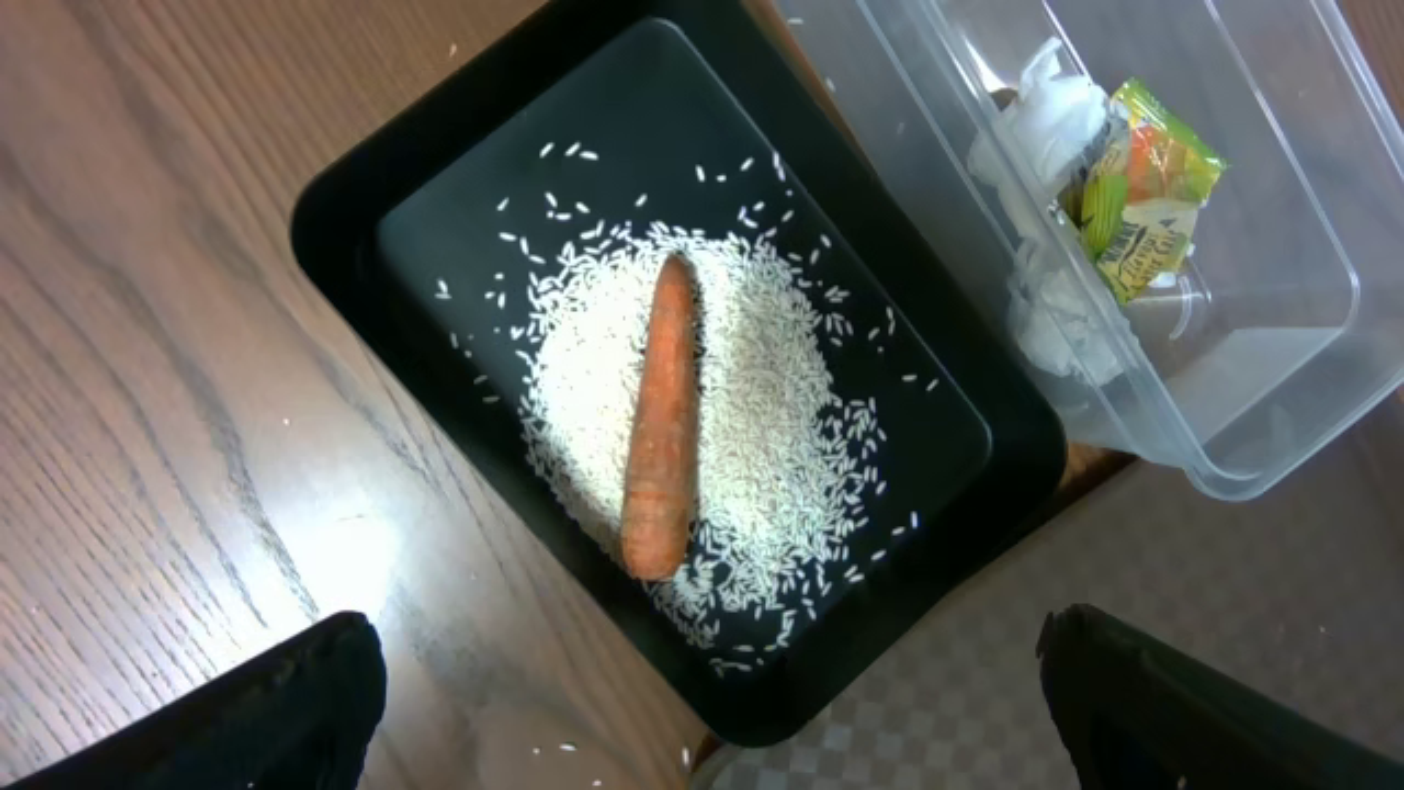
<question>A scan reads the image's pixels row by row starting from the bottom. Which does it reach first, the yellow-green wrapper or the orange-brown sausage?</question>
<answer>The orange-brown sausage</answer>
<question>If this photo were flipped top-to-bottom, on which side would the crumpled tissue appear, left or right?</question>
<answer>Right</answer>
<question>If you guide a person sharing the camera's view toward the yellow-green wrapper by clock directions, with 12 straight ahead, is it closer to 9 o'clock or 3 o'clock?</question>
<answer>3 o'clock</answer>
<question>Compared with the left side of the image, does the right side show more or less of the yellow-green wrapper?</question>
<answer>More</answer>
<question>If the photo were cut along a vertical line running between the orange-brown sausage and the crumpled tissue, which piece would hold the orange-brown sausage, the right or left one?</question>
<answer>Left</answer>
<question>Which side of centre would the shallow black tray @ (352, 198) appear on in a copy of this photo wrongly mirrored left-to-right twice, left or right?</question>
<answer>Left</answer>
